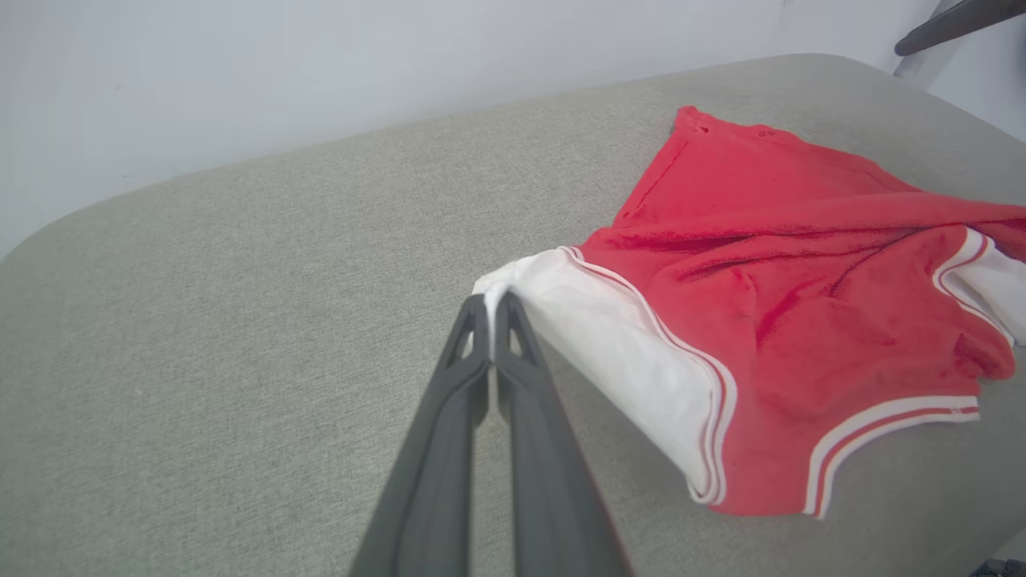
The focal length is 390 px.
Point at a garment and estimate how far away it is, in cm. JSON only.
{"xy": [785, 311], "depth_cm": 24.4}
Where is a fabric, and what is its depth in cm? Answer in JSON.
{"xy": [229, 305], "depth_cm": 26.8}
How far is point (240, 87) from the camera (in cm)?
49.2
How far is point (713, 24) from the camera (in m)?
0.669
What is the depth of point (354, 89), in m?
0.544
